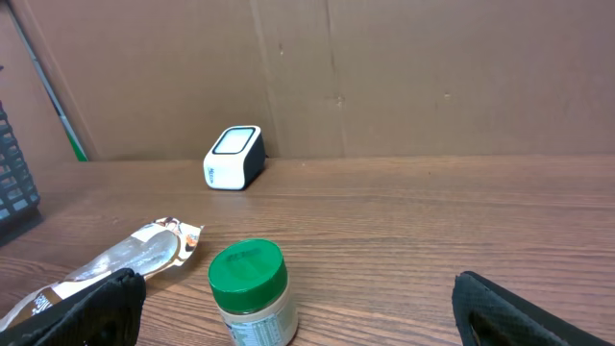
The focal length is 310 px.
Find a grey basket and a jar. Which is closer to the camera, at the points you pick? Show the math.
Grey basket: at (20, 198), depth ≈ 54.9 cm
Jar: at (248, 274), depth ≈ 25.5 cm
Comparison: 25.5 < 54.9
Closer: jar
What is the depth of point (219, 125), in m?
0.73
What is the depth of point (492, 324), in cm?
7.8
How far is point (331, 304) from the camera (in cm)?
31.7
